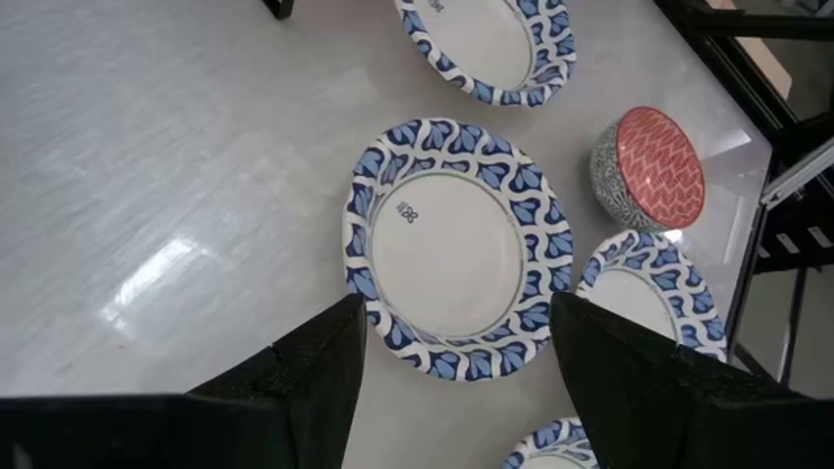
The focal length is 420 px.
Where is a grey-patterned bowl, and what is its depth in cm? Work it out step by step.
Position in the image: (647, 175)
Edges: (619, 120), (673, 228)
Apparent span = sqrt((673 - 619)^2 + (228 - 120)^2) = 121 px
Real span ≈ 10.9 cm
Distance = focal length * real span / apparent span = 420 * 10.9 / 121 = 37.8 cm
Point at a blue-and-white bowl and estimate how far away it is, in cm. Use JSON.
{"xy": [493, 43], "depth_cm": 40.4}
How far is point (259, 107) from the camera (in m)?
0.296
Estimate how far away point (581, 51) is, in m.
0.472
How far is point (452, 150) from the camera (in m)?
0.324
